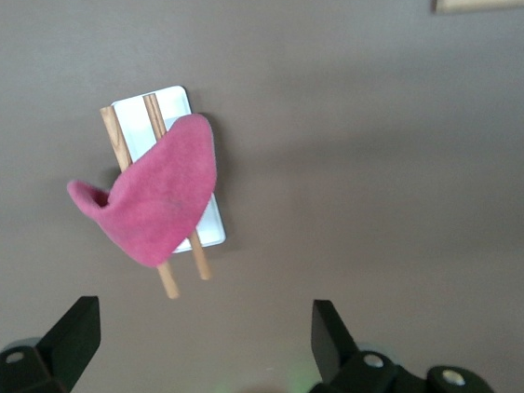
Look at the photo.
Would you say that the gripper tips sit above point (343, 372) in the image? yes
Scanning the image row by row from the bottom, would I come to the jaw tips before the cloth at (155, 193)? yes
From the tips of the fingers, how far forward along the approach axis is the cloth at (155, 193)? 23.5cm
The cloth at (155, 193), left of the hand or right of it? left
